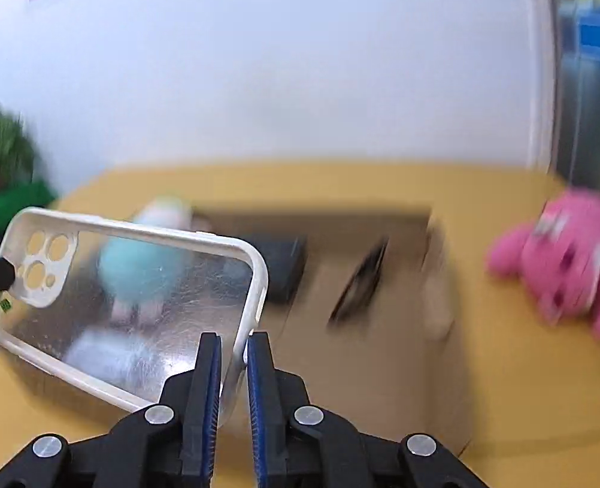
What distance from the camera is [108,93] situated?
0.952 meters

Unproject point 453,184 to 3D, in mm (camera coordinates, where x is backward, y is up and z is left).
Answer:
(-780, 132, -353)

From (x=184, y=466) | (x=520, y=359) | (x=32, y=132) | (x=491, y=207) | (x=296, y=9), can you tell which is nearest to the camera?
(x=184, y=466)

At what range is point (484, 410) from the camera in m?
0.306

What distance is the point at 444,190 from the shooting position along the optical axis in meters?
0.753

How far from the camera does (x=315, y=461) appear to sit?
69 millimetres

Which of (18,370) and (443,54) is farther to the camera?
(443,54)

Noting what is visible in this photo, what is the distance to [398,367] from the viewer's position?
1.176ft

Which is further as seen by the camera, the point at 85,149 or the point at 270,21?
the point at 85,149

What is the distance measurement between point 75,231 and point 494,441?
373mm

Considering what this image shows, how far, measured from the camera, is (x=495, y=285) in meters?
0.471

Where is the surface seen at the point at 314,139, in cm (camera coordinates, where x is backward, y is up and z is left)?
(-95.4, 27.4, -4.3)

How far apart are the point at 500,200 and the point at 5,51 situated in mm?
1611

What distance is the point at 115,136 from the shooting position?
40.45 inches

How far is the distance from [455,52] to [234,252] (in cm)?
89.4

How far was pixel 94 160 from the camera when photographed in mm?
1084

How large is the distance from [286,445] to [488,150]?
3.294 feet

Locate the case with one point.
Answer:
(126, 298)
